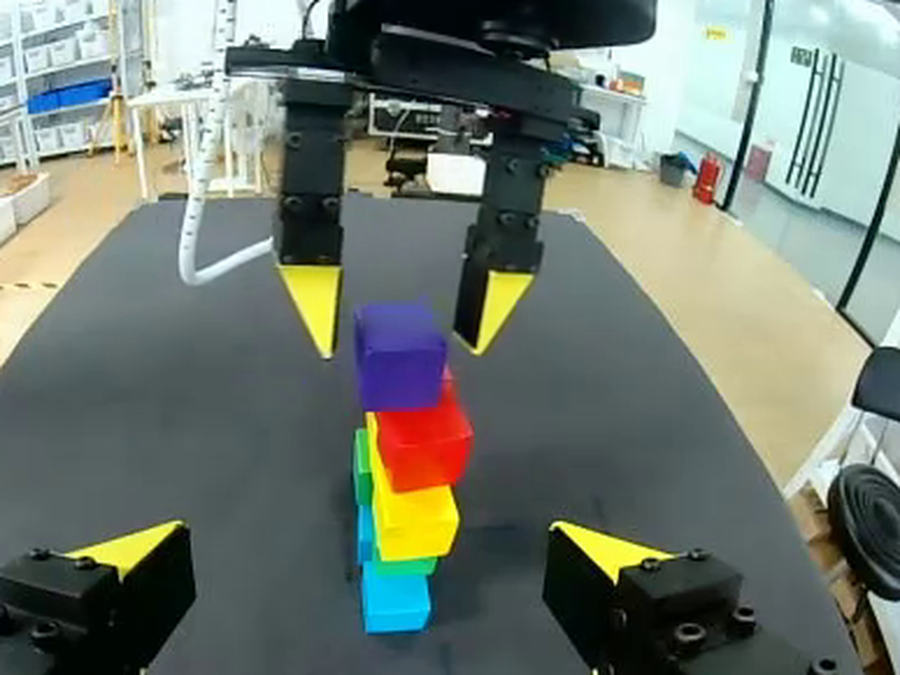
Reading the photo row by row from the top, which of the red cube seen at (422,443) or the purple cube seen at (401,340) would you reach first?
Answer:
The purple cube
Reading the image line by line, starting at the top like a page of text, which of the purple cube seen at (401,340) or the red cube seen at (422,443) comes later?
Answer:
The red cube
